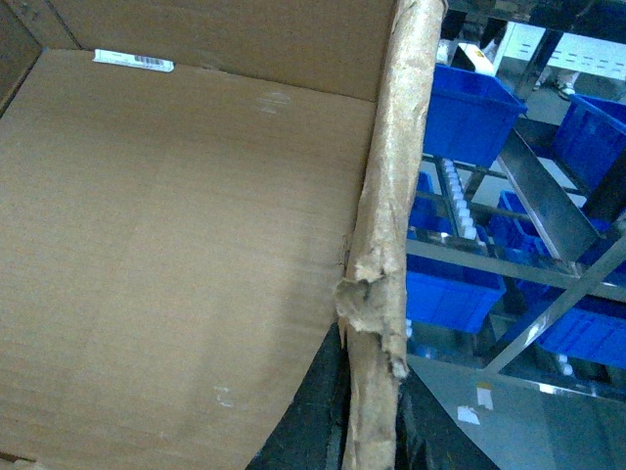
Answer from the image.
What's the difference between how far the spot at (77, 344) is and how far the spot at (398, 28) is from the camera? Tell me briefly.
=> By about 0.131 m.
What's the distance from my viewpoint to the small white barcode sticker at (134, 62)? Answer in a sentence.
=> Its depth is about 0.315 m.
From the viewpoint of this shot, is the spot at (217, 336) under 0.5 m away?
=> yes
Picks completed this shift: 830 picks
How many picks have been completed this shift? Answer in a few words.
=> 830 picks
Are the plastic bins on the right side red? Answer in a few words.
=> No, they are blue
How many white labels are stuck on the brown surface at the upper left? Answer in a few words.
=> One label
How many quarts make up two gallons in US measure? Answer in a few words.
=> Eight quarts
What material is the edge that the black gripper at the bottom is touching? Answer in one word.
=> Cardboard
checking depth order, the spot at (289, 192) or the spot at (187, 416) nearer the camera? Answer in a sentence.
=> It's the spot at (187, 416).
